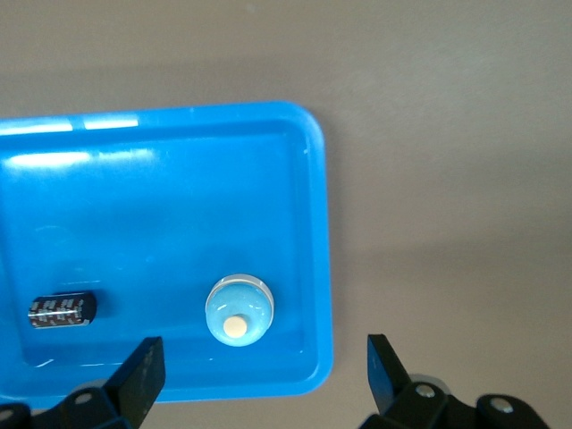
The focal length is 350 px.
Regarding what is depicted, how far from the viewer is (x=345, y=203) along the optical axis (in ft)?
1.05

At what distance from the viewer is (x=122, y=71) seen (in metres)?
0.30

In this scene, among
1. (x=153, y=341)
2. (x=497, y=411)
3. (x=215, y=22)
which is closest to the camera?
(x=497, y=411)

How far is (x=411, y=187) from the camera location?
317mm

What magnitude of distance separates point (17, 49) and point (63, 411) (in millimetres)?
328

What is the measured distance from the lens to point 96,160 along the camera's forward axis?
30.9 centimetres

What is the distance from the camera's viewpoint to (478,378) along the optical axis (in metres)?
0.35

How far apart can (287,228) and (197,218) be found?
84mm

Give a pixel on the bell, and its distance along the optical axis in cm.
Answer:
[238,308], 30.0 cm

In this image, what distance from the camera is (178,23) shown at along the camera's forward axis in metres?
0.29

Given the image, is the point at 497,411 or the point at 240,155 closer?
the point at 497,411

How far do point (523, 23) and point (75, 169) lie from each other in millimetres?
410

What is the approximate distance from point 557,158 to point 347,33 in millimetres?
220

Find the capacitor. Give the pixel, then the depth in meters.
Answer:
[63,310], 0.307 meters

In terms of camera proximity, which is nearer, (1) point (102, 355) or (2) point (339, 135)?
(2) point (339, 135)

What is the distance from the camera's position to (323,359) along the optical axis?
316mm

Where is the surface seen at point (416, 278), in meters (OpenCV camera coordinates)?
(0.124, 0.061, 0.334)

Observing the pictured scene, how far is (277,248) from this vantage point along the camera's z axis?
1.067 feet

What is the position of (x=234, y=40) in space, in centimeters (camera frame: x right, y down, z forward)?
(-4.6, -15.0, 29.4)
